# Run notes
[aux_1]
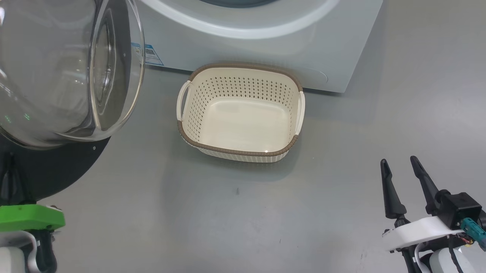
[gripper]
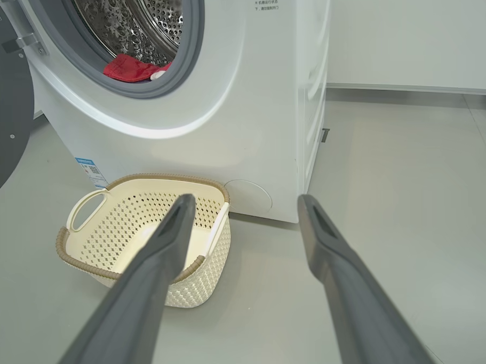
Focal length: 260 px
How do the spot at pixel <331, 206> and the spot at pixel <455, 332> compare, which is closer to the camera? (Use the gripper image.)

the spot at pixel <455, 332>

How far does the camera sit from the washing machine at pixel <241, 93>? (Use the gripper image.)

about 41.4 centimetres

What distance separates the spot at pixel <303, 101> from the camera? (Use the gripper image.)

about 43.5 centimetres

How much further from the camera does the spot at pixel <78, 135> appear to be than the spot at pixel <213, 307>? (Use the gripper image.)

about 11.8 centimetres

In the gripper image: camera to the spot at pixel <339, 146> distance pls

about 83.9 centimetres

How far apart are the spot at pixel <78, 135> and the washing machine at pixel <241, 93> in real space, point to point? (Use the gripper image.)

about 42.7 centimetres

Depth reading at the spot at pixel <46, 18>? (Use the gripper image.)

about 45.4 centimetres

